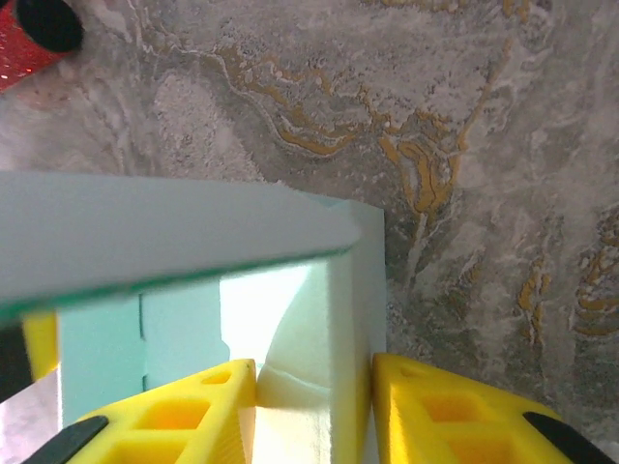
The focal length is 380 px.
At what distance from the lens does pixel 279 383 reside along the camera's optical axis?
9.1 centimetres

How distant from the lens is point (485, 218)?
9.9 cm

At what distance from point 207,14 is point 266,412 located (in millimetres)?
169

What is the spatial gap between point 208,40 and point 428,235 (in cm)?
13.6

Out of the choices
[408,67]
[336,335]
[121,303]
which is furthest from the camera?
[121,303]

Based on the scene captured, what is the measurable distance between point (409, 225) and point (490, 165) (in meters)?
0.027

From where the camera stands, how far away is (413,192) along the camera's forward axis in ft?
0.366

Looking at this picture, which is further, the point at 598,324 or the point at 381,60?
the point at 381,60

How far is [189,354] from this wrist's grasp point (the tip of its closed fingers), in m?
0.108

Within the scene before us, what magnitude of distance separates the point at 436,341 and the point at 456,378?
0.032 metres

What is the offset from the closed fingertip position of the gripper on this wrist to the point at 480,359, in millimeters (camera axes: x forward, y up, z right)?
(7, 2, 44)

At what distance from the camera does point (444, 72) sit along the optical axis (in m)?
0.105

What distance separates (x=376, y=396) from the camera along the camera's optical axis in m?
0.086

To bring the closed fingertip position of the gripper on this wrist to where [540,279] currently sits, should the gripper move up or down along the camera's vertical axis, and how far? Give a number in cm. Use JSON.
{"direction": "up", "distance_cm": 2.4}

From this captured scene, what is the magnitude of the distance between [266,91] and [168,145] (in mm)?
72

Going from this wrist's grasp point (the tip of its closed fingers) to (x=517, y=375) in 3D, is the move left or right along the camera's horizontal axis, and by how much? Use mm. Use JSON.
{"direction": "right", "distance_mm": 51}

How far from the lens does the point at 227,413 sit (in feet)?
0.216

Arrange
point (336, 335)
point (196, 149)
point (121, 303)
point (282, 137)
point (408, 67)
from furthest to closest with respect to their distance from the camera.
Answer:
point (121, 303), point (196, 149), point (282, 137), point (408, 67), point (336, 335)

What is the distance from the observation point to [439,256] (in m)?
0.107

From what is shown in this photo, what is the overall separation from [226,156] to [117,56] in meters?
0.127

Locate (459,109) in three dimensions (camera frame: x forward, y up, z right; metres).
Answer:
(0.103, 0.034, 0.041)

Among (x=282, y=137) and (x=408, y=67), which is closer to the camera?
(x=408, y=67)

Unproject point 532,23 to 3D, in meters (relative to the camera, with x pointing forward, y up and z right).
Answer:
(0.092, 0.051, 0.054)

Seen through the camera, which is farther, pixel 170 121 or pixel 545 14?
pixel 170 121

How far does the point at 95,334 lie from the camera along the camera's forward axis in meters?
0.190

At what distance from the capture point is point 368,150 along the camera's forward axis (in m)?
0.121

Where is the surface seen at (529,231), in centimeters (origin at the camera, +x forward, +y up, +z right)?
(9.3, 0.0, 5.4)
